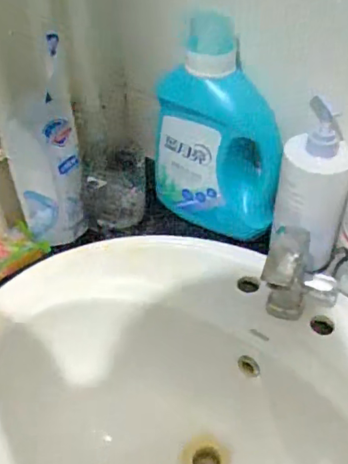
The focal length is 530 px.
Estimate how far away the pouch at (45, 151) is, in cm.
64.1
